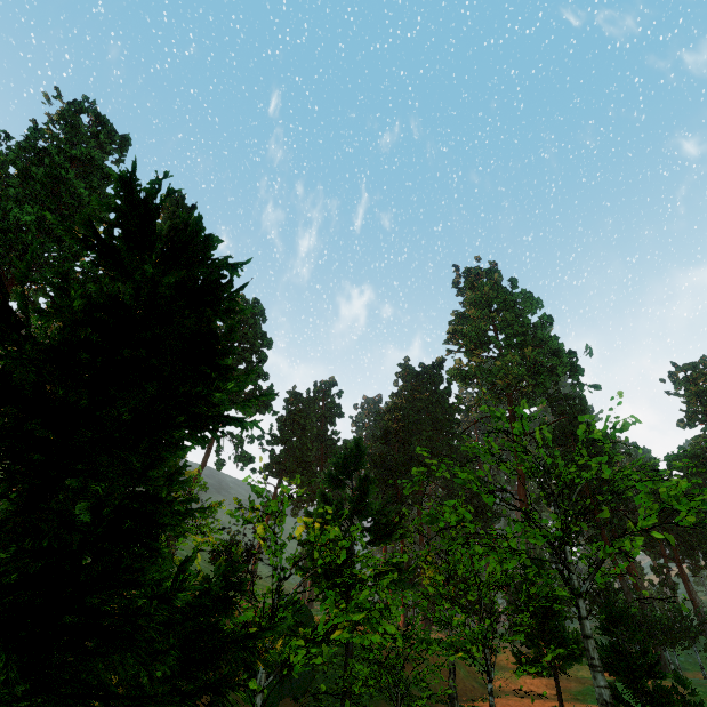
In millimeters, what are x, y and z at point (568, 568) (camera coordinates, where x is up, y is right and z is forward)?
(-8383, 8361, 14198)

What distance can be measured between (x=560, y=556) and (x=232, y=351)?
1564cm

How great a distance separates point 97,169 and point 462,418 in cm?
6725

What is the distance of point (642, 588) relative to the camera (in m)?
59.7

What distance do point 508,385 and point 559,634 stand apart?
35434 millimetres

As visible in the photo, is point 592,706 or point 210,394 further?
point 592,706

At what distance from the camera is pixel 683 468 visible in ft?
167

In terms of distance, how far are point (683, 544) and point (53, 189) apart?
3016 inches

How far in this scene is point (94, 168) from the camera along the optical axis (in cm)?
2976

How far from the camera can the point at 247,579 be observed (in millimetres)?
4045

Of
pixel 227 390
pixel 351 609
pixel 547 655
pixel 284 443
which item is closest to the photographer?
pixel 227 390

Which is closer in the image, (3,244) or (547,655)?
(547,655)

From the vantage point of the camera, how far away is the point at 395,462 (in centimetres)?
4022

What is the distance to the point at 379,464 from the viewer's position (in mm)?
41086

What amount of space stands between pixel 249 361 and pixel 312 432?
1342 cm

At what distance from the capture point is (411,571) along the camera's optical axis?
20042mm

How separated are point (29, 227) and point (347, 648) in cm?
3105

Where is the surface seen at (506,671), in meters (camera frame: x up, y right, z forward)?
(-27.50, 13.23, 31.46)

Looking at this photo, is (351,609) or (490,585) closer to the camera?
(351,609)

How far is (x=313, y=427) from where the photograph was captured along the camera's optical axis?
4824 cm

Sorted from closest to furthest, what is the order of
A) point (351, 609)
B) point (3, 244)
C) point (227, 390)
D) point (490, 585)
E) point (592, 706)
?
point (227, 390) < point (351, 609) < point (490, 585) < point (3, 244) < point (592, 706)

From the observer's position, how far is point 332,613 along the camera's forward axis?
24.1 ft

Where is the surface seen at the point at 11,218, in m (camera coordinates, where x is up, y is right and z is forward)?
(7.46, -18.97, 20.31)
